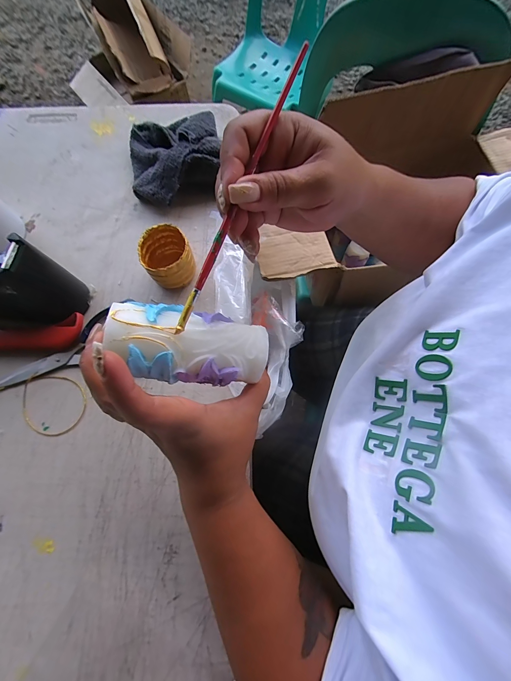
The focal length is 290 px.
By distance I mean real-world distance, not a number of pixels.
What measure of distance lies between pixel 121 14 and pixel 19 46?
3.105 feet

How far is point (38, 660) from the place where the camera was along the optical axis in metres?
0.242

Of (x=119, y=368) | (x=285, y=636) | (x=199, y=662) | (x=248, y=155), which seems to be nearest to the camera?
(x=119, y=368)

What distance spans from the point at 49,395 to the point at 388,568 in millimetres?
351

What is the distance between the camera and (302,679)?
0.653 feet

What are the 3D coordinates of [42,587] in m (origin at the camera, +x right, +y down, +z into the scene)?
(-0.194, 0.225, 0.261)

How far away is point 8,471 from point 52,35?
2.728 meters

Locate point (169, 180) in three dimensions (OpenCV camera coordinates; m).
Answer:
(-0.110, -0.204, 0.365)

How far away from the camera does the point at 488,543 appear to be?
0.448 feet

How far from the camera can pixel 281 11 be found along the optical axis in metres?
1.801

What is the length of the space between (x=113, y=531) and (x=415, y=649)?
0.255 metres

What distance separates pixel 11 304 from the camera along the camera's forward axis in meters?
0.311

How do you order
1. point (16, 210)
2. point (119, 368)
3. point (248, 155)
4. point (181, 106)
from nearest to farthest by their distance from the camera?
point (119, 368)
point (248, 155)
point (16, 210)
point (181, 106)

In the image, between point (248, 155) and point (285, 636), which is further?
point (285, 636)

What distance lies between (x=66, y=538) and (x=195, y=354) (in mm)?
240

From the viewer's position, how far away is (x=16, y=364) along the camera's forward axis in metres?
0.329

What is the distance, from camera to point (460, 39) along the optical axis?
547 millimetres

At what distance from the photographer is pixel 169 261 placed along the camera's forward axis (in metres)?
0.366

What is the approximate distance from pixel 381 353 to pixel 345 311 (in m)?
0.297

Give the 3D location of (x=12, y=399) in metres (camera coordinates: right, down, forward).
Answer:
(-0.271, 0.066, 0.318)

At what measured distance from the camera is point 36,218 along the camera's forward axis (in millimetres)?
394

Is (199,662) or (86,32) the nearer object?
(199,662)

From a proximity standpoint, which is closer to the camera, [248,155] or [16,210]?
[248,155]
